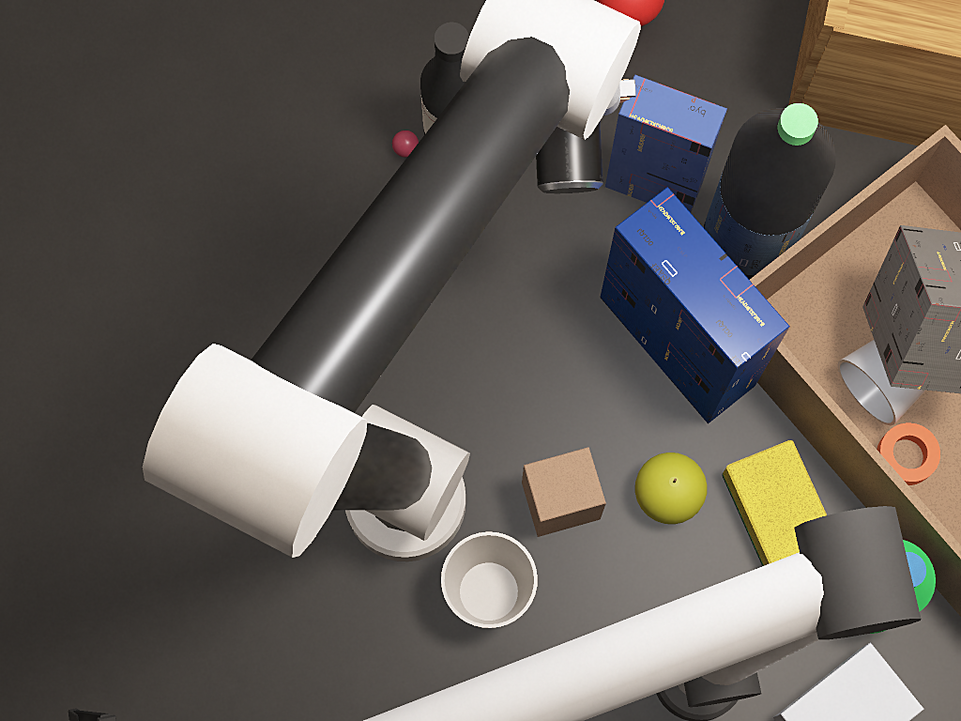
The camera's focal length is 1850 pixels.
[INFO] nearer the camera, the bottle at (770, 186) or the ball at (404, 143): The bottle
[INFO] the sponge at (773, 498) camera depth: 168 centimeters
[INFO] estimated depth of the box at (663, 143): 164 centimeters
[INFO] depth to point (854, 300): 177 centimeters
[INFO] estimated 3D distance, the sponge at (773, 498) to the ball at (404, 143): 49 centimeters
[INFO] point (662, 513) depth (from camera): 167 centimeters
[INFO] point (937, 36) z distance from camera: 162 centimeters
